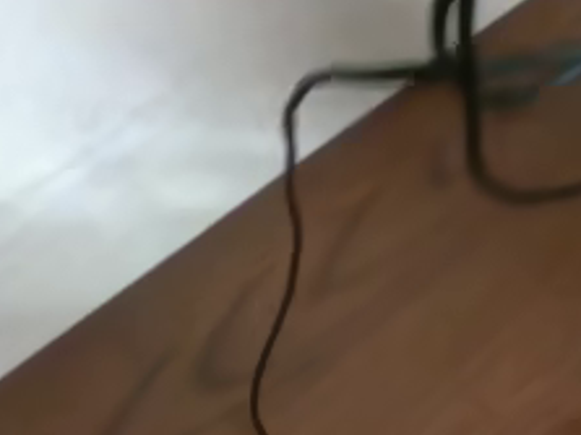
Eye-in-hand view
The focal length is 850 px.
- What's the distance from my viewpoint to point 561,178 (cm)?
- 67.5 cm.
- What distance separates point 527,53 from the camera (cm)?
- 75.7 cm.
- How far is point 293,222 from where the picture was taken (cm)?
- 67.9 cm.
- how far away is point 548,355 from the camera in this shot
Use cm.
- 58.3 cm.
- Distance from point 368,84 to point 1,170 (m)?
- 0.324 m.
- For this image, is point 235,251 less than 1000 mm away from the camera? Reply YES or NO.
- YES.
